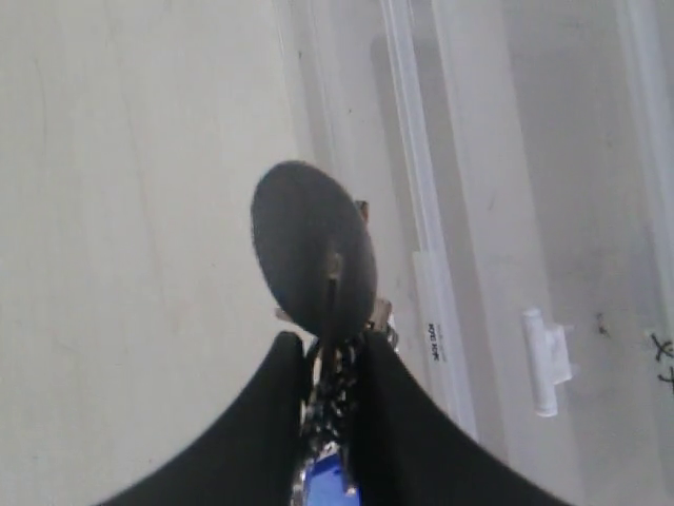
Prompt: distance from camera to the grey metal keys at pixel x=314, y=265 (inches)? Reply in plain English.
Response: The z-distance from the camera to the grey metal keys at pixel x=314, y=265 is 4.2 inches.

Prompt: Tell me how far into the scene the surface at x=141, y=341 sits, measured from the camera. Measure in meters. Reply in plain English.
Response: In camera coordinates, the surface at x=141, y=341 has a depth of 0.191 meters.

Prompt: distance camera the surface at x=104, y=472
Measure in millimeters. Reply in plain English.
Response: The camera is separated from the surface at x=104, y=472 by 180 millimeters.

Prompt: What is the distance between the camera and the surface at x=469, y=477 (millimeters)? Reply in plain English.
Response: The surface at x=469, y=477 is at a depth of 66 millimeters.

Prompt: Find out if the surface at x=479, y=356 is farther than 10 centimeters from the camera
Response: yep

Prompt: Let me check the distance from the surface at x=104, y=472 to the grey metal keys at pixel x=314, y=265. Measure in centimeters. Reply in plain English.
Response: As the crow flies, the surface at x=104, y=472 to the grey metal keys at pixel x=314, y=265 is 12.9 centimeters.

